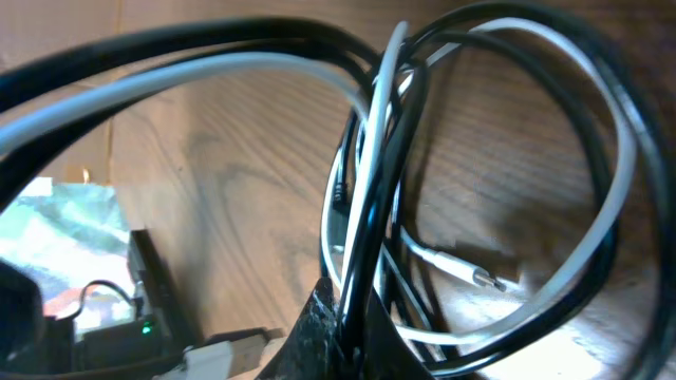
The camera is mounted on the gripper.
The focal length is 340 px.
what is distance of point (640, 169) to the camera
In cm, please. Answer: 8.5 cm
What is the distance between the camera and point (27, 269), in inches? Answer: 30.1 in
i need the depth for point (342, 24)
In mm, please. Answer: 170 mm
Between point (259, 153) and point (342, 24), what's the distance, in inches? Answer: 4.1 in
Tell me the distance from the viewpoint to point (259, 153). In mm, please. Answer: 236 mm
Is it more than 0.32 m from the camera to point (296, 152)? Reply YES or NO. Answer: NO
